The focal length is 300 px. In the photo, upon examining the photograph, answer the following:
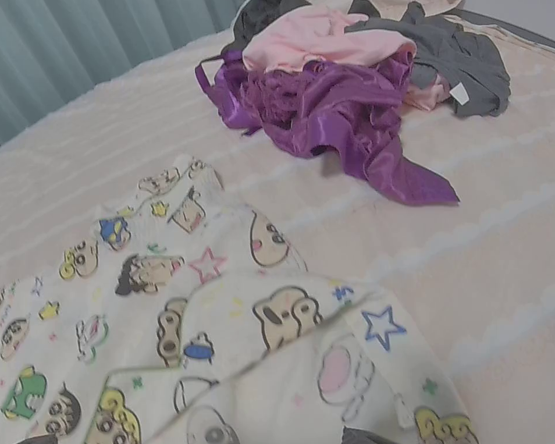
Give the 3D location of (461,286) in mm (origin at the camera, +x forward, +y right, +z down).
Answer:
(196, 126, 37)

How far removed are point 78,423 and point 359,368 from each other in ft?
0.611

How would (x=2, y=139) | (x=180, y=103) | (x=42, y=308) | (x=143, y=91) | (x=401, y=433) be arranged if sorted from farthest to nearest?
(x=2, y=139) > (x=143, y=91) > (x=180, y=103) > (x=42, y=308) > (x=401, y=433)

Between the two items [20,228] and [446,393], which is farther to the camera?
[20,228]

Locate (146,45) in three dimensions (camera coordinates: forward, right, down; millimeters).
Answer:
(1238, -542, -843)

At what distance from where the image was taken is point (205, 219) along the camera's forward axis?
0.810 feet

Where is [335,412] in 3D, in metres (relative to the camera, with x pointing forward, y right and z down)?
(0.145, 0.037, 0.100)

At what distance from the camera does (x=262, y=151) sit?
35.6 centimetres

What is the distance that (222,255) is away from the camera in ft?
0.707

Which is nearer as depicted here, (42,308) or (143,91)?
(42,308)

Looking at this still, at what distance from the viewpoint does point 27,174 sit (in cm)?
53.4

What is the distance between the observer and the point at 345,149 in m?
0.280

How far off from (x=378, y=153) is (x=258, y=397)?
0.765ft

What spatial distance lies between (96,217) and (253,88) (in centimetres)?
23.9

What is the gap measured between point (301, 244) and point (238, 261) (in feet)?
0.182

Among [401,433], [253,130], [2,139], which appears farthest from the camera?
[2,139]

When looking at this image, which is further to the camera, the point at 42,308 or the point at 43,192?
the point at 43,192

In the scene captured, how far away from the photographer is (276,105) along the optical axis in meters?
0.342

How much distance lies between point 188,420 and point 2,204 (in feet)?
2.041

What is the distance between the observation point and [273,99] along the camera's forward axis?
345 millimetres

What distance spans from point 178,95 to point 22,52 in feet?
3.668

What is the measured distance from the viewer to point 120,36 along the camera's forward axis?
45.88 inches

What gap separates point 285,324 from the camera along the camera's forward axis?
0.565ft
